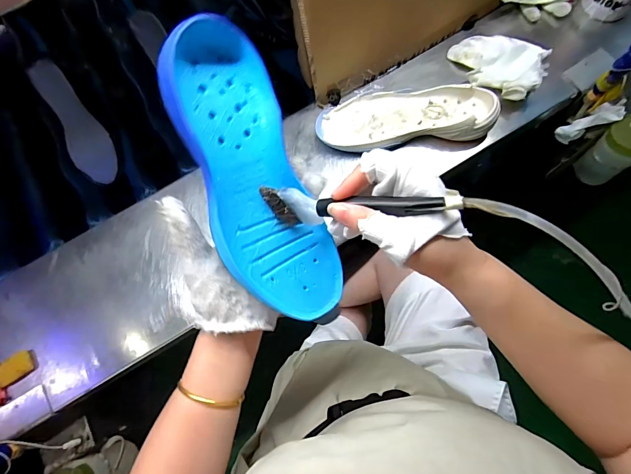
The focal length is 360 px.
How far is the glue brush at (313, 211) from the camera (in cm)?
29.1
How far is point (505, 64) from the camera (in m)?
0.581
